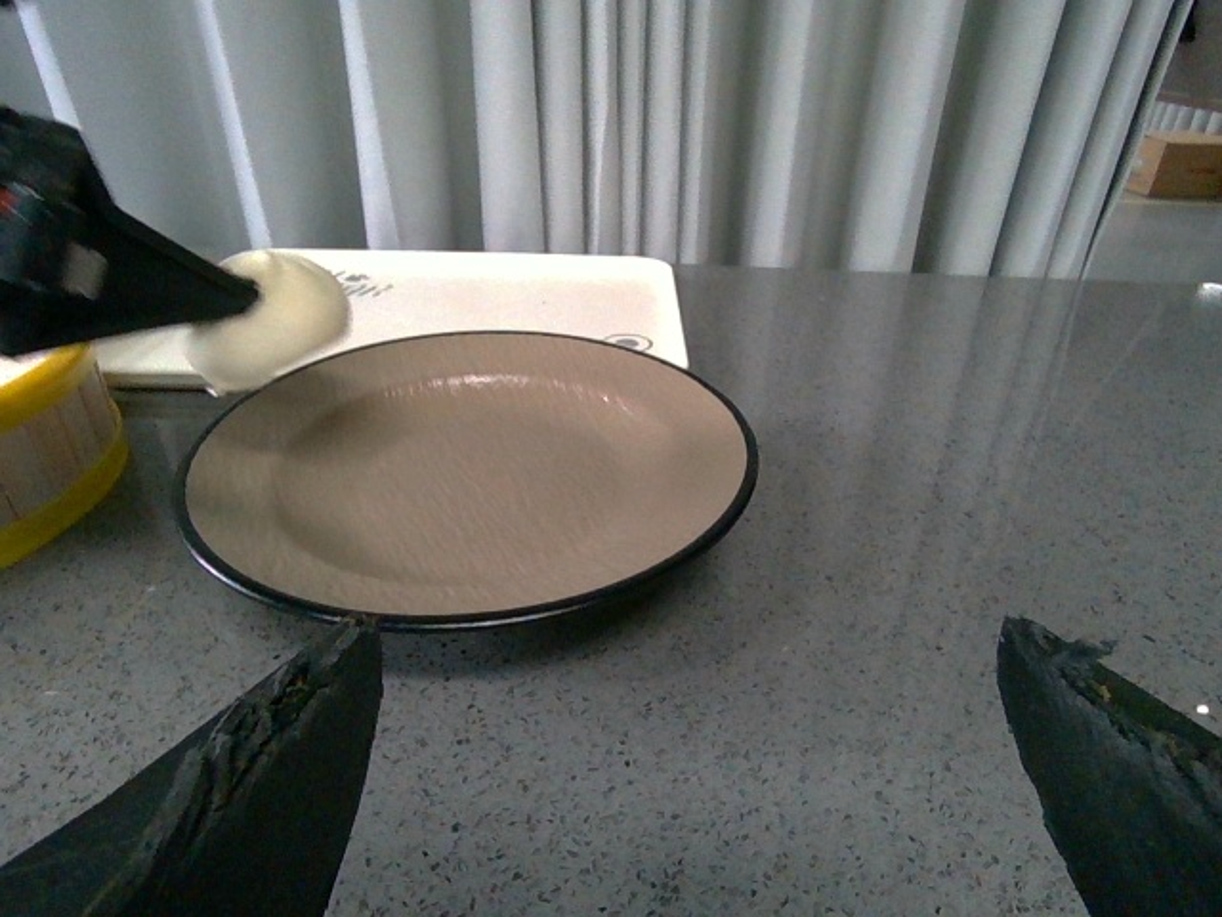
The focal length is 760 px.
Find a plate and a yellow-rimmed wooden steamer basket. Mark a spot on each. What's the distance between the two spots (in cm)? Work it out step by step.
Plate: at (478, 478), depth: about 33.0 cm
Yellow-rimmed wooden steamer basket: at (62, 428), depth: about 32.4 cm
Gap across the image: about 18.0 cm
Depth gap = 33.0 - 32.4 = 0.6 cm
Distance = sqrt(gap across the image^2 + depth gap^2) = sqrt(18.0^2 + 0.6^2) = 18.0 cm
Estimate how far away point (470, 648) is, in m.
0.27
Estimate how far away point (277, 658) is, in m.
0.27
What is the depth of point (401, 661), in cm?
26.3
